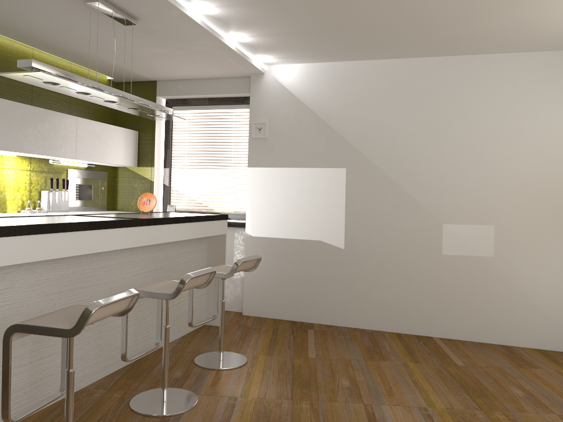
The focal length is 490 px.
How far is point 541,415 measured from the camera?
10.2ft

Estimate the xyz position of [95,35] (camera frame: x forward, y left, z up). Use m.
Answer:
(4.22, 1.61, 1.52)

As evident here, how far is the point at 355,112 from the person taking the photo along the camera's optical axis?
16.4 ft

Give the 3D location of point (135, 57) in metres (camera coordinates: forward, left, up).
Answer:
(4.88, 1.46, 1.53)

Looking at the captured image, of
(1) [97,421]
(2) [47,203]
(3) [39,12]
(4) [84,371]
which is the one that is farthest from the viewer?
(2) [47,203]

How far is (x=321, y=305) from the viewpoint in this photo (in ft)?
16.9

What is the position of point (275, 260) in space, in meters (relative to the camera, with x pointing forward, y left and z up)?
(5.30, 0.06, -0.54)

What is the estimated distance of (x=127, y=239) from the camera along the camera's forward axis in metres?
3.33

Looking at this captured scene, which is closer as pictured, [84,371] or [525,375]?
[84,371]

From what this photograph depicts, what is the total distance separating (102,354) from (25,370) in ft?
2.26

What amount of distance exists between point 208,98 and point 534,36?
3.45 m

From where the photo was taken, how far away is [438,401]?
128 inches

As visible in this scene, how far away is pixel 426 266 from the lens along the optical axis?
15.8 feet

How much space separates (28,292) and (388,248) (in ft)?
10.9

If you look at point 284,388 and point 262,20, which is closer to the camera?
point 284,388

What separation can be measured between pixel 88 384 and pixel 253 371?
116cm

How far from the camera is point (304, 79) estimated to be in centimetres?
517

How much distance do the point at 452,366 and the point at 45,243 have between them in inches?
125

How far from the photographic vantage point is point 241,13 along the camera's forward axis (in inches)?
150

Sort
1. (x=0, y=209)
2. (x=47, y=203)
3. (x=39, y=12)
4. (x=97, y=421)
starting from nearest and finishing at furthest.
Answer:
(x=97, y=421) < (x=39, y=12) < (x=0, y=209) < (x=47, y=203)

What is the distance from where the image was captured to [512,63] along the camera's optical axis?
456cm

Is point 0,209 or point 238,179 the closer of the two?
point 0,209

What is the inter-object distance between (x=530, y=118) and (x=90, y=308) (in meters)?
4.18
